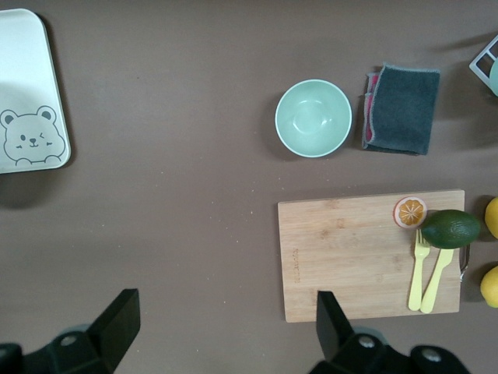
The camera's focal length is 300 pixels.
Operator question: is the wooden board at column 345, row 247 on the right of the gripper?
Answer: yes
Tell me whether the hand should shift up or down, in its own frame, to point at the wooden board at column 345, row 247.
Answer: down
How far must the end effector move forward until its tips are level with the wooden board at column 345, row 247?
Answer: 376 millimetres
